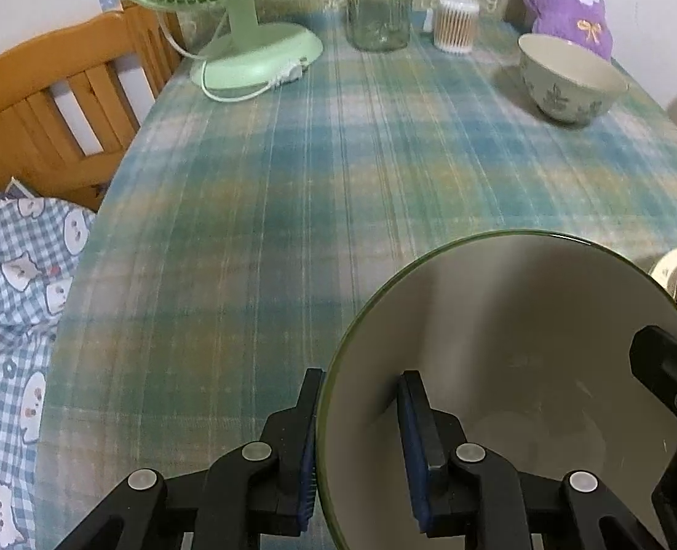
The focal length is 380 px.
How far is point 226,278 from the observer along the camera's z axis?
24.7cm

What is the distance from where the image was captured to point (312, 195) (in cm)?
28.3

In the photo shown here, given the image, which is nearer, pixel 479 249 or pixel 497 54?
pixel 479 249

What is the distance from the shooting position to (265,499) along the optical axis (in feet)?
0.218

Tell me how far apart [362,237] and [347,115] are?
15.1 centimetres

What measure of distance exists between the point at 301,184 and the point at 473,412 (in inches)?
8.47

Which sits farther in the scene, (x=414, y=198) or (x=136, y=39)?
(x=136, y=39)

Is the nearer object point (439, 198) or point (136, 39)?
point (439, 198)

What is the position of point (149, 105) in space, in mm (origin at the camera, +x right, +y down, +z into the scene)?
(-350, -310, 581)

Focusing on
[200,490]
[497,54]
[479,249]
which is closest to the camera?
[200,490]

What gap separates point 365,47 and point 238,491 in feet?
1.587

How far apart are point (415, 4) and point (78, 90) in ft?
1.957

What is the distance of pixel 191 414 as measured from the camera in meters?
0.199

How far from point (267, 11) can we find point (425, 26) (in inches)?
9.66

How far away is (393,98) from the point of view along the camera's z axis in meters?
0.353

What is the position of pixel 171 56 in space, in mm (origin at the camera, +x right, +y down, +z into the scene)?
(-266, -343, 480)

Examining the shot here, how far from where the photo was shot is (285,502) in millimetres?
66

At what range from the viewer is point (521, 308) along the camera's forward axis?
126mm

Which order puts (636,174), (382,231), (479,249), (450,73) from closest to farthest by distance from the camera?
1. (479,249)
2. (382,231)
3. (636,174)
4. (450,73)

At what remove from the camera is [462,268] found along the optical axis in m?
0.118

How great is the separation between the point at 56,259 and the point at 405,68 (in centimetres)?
69.3

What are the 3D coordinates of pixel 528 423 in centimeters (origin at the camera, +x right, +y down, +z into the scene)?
(7.8, 6.1, 13.3)

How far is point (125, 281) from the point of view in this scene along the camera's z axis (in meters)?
0.251
